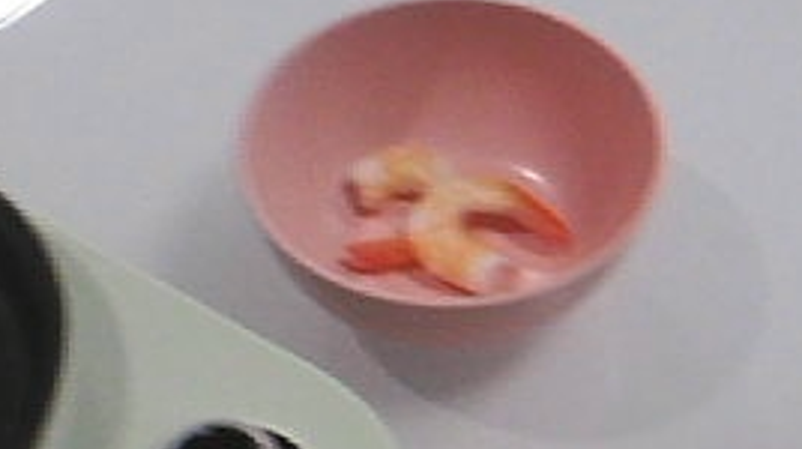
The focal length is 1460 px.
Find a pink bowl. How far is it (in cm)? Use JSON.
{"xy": [486, 82], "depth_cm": 50.9}
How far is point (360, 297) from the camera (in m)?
0.423
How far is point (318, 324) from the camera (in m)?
0.491
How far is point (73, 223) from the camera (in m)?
0.507
